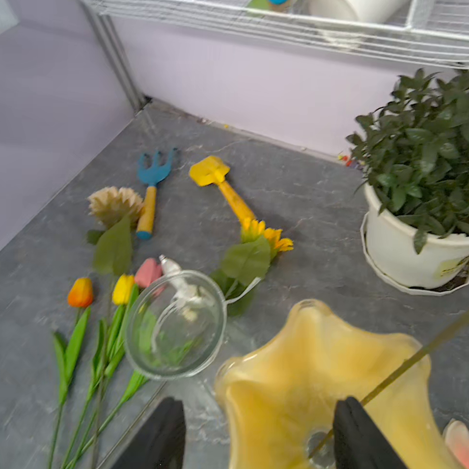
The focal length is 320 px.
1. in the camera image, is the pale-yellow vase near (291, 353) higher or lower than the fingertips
higher
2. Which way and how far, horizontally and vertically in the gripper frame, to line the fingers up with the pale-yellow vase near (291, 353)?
right: 2.4 centimeters and down: 8.6 centimeters
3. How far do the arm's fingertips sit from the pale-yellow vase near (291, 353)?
14.0 centimeters
